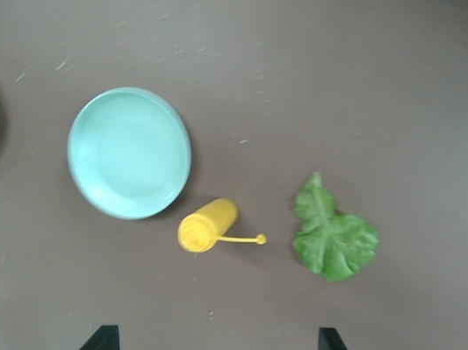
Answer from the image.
If you cut the photo vertically between the green lettuce leaf and the yellow squeeze bottle at pixel (202, 228), would the yellow squeeze bottle at pixel (202, 228) be on the right-hand piece? no
In the camera image, with column numbers increasing rightward, does the green lettuce leaf have a smaller or larger column number than the gripper? larger
Which side of the image centre is crowded by the blue plate at pixel (130, 153), right or left? left
